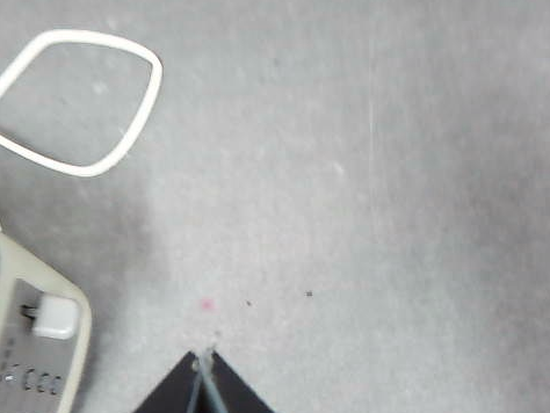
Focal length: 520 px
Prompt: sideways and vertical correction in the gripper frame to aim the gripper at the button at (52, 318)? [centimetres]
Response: 9.5 to the left, 7.4 down

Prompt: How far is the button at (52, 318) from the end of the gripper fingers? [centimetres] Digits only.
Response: 20.5

